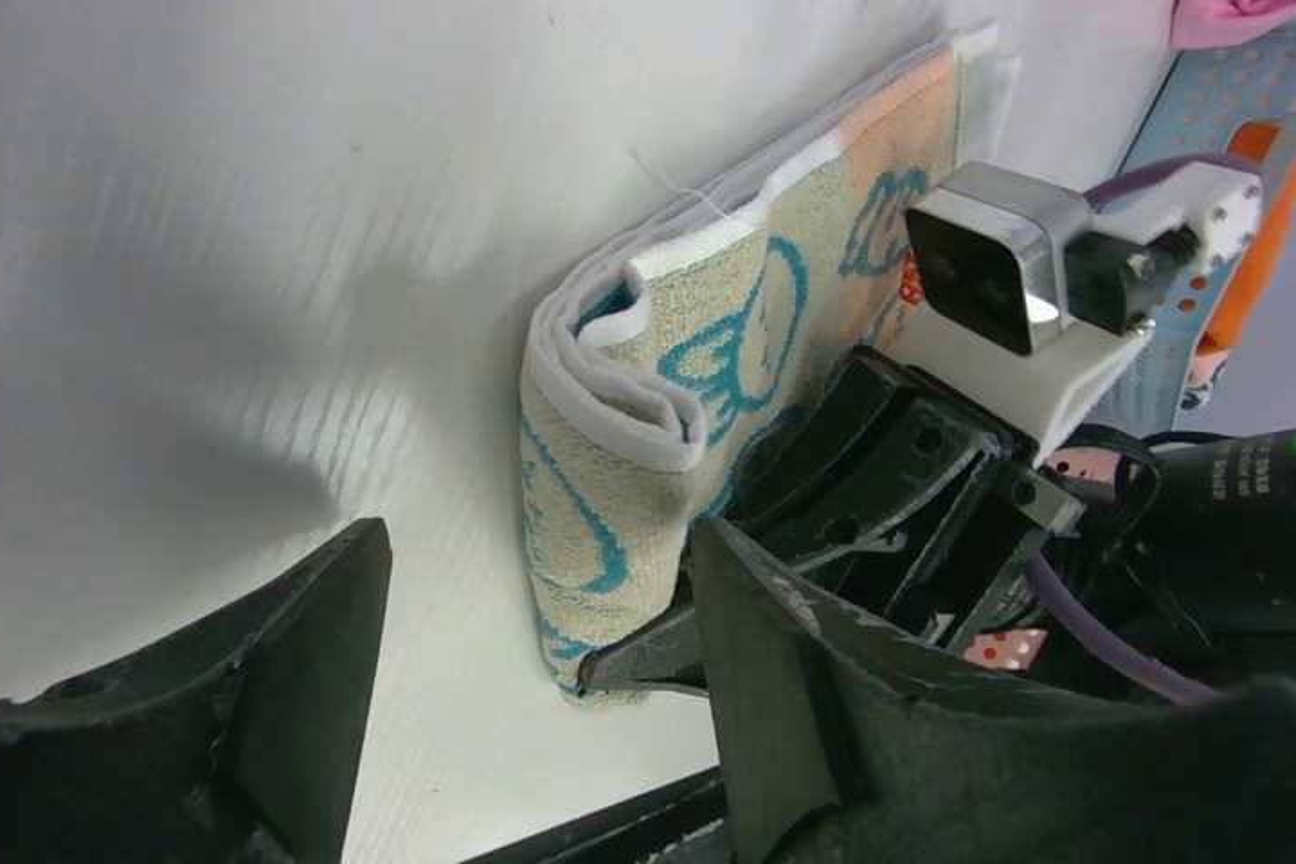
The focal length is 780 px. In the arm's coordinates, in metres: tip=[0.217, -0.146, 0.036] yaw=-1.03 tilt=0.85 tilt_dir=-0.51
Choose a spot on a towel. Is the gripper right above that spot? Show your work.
Towel: pixel (692, 333)
Where the gripper would land: (439, 472)
Offset right in the picture ≈ 0.064 m
Offset up in the picture ≈ 0.019 m
Picture right, in the arm's axes = (cos(yaw), sin(yaw)) = (cos(-1.03), sin(-1.03)) = (0.515, -0.857)
Picture up, in the arm's axes = (-sin(yaw), cos(yaw)) = (0.857, 0.515)
Move = offset right × picture right + offset up × picture up = 0.064 × (0.515, -0.857) + 0.019 × (0.857, 0.515) = (0.049, -0.045) m
Goal = tip + move = (0.217, -0.146) + (0.049, -0.045) = (0.266, -0.191) m
Distance to move = √(0.049² + (-0.045)²) = 0.067 m
Lined up (within 0.02 m)? 0.067 ≥ 0.02, so no
